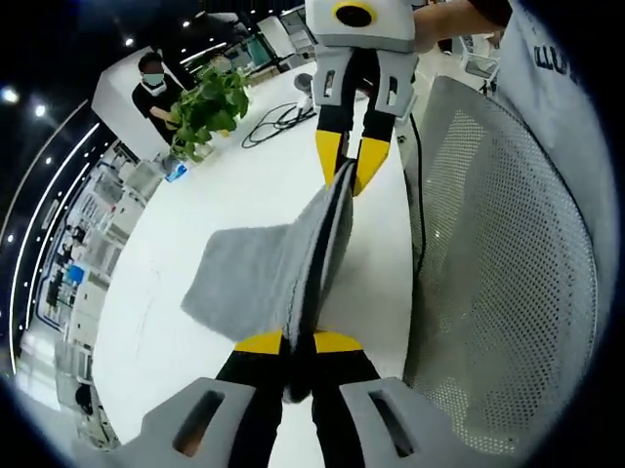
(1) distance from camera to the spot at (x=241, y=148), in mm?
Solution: ~627 millimeters
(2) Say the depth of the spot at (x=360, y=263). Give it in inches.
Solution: ~10.2 inches
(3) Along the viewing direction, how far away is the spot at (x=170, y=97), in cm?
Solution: ~109.7 centimeters
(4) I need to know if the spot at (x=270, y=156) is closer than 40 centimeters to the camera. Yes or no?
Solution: no
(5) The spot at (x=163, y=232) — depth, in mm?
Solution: ~579 millimeters
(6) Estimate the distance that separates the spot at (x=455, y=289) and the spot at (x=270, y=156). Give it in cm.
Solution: ~49.2 centimeters
